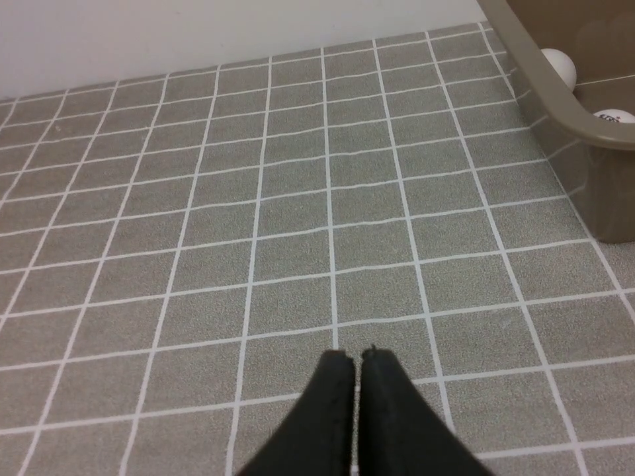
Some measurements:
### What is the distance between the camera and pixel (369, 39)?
56.4 centimetres

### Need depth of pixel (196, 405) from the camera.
28.5 centimetres

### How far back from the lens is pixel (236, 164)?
43.9 centimetres

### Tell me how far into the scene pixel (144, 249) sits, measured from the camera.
38.1 centimetres

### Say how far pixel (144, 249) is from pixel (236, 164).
9.7 centimetres

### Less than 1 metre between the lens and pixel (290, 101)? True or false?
true

